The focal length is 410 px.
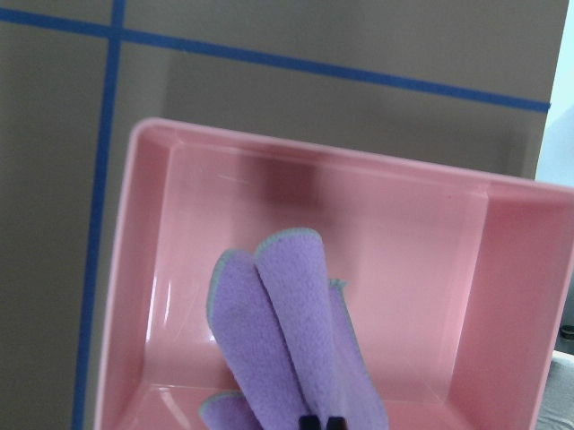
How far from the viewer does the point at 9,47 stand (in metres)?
0.332

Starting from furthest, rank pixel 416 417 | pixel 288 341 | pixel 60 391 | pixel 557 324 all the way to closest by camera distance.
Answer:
pixel 416 417 → pixel 60 391 → pixel 557 324 → pixel 288 341

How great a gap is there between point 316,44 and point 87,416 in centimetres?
39.2

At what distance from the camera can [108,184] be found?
1.162 ft

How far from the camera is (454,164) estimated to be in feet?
1.285

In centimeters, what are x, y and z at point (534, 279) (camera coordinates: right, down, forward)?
(20.0, 5.4, 33.6)

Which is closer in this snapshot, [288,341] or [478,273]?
[288,341]

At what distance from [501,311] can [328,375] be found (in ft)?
0.824

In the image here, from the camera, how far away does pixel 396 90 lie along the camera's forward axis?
1.235 ft

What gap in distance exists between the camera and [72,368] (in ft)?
1.210

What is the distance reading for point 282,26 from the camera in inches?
14.07

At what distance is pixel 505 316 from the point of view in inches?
14.20

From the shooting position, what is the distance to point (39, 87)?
33.8cm

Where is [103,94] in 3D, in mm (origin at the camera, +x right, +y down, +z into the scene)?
(-154, -99, 345)

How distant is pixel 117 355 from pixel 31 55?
0.249 meters

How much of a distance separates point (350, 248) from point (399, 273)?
0.055 meters

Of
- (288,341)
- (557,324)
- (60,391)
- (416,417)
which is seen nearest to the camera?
(288,341)

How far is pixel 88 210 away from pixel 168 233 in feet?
0.229

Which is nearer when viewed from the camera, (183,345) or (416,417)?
(183,345)

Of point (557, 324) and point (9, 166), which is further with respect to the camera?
point (9, 166)

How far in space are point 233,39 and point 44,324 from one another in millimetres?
297

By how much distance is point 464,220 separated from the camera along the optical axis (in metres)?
0.397

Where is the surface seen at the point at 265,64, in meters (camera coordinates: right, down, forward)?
(-0.020, -0.129, 0.359)
